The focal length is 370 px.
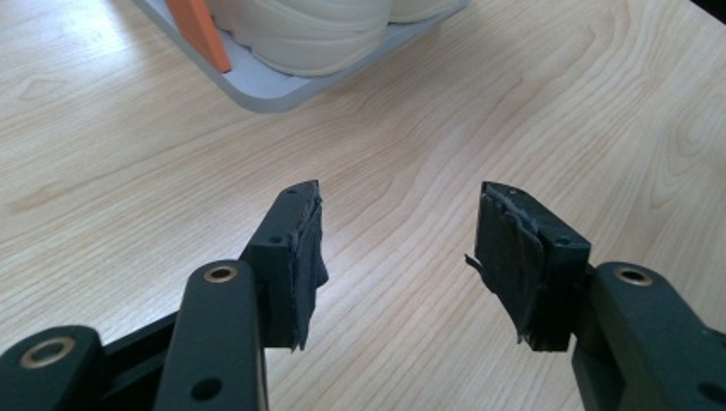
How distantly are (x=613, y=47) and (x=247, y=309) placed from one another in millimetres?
416

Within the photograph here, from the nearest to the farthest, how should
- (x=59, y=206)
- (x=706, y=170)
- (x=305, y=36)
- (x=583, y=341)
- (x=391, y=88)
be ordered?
(x=583, y=341) < (x=59, y=206) < (x=305, y=36) < (x=391, y=88) < (x=706, y=170)

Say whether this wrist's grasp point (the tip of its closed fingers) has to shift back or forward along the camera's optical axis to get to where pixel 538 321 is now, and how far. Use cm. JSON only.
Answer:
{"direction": "back", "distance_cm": 3.3}

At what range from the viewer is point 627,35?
0.365 meters

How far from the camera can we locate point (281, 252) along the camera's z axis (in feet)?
0.244

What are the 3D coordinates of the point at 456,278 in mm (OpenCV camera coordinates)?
(48, 38, 192)

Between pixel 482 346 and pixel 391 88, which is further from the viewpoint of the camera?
pixel 391 88

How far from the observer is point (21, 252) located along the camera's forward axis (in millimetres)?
150

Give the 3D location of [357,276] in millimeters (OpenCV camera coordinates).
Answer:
(-3, 34, 180)

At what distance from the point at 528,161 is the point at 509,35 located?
0.440ft

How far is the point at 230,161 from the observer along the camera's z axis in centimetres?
19.3

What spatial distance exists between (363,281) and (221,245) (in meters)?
0.068

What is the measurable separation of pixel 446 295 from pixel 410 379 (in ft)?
0.145

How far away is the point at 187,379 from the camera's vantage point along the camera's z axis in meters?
0.049

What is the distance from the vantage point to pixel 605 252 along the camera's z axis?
22.4 cm

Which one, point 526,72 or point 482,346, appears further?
point 526,72

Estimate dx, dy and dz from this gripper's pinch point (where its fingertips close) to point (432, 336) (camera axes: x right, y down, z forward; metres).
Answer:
(0.023, 0.060, 0.063)

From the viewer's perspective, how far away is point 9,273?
0.146 m

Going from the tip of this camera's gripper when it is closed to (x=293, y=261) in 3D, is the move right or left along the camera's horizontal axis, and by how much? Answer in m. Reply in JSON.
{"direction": "left", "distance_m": 0.024}

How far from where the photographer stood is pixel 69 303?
0.478ft

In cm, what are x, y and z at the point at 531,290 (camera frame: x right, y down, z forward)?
(3.6, 1.8, 7.9)

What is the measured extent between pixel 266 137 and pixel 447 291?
12.7 cm

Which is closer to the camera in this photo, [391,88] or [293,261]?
[293,261]

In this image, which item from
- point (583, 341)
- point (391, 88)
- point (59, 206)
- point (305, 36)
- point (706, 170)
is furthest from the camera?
point (706, 170)

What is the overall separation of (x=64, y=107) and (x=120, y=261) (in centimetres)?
9.1

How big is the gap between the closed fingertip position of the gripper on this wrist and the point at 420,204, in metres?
0.099

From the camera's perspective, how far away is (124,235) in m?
0.163
